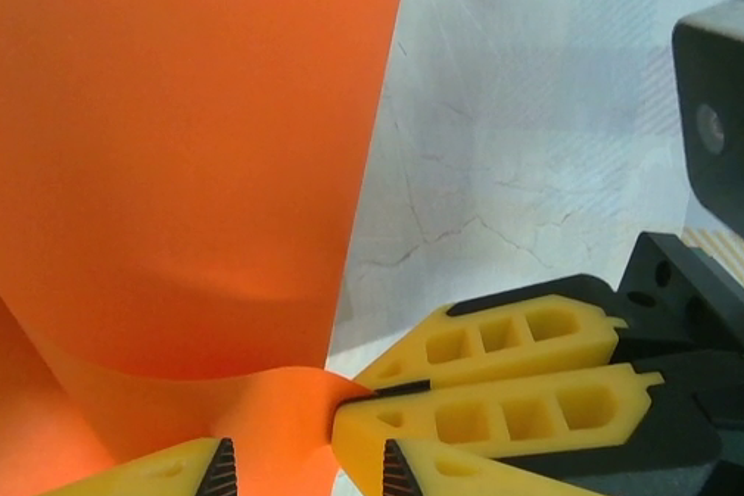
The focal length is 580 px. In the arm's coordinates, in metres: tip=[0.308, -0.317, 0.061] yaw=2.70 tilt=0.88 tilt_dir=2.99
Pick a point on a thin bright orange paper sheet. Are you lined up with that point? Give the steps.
Thin bright orange paper sheet: pixel (170, 59)
Where the gripper would land if lowered straight down: (171, 398)
Error right in the image ≈ 0.007 m
Error up in the image ≈ 0.065 m
Image right, in the arm's axes = (cos(yaw), sin(yaw)) = (cos(2.70), sin(2.70)) = (-0.904, 0.427)
Image up, in the arm's axes = (-sin(yaw), cos(yaw)) = (-0.427, -0.904)
Move = error right × image right + error up × image up = 0.007 × (-0.904, 0.427) + 0.065 × (-0.427, -0.904) = (-0.034, -0.056) m
Goal = tip + move = (0.308, -0.317) + (-0.034, -0.056) = (0.274, -0.373) m
Length of the move = √((-0.034)² + (-0.056)²) = 0.066 m
Lined up (within 0.02 m)? 0.066 ≥ 0.02, so no
